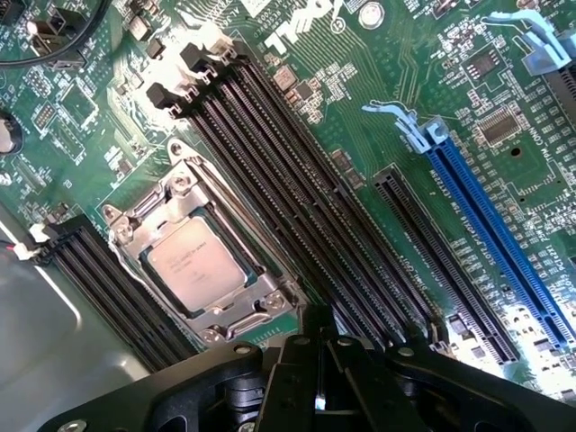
Please estimate how far the cpu at column 196, row 263 lies from the green motherboard at column 540, row 356. A rough figure will do. 6 inches
Please estimate how far the spot at column 414, row 43 lies from the spot at column 115, row 78. A rough figure will do. 5 inches
Please estimate how far the spot at column 482, row 276 lies from the spot at column 516, row 85. A rough figure will do. 3 inches
Please estimate how far the spot at column 489, row 122 lies from the spot at column 207, row 86. A rough figure will do. 4 inches
